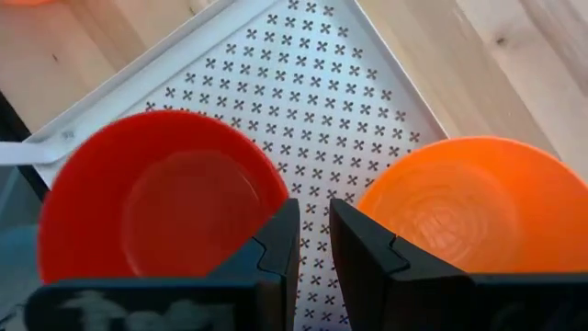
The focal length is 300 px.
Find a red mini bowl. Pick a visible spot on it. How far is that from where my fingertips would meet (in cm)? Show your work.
Where the fingertips would meet: pixel (322, 214), depth ≈ 10.9 cm
Red mini bowl: pixel (168, 191), depth ≈ 17.6 cm
Forward = object depth − fingertip depth = 17.6 − 10.9 = 6.7 cm
Right of the fingertips ≈ -8.4 cm
Down from the fingertips ≈ -0.2 cm
Straight-line distance = √(forward² + right² + down²) = √(6.7² + (-8.4)² + (-0.2)²) = 10.7 cm
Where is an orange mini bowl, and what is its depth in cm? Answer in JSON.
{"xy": [479, 198], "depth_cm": 17.5}
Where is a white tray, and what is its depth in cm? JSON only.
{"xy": [282, 65], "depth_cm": 18.9}
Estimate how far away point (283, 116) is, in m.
0.190
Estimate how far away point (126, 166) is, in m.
0.163
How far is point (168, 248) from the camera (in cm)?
18.0
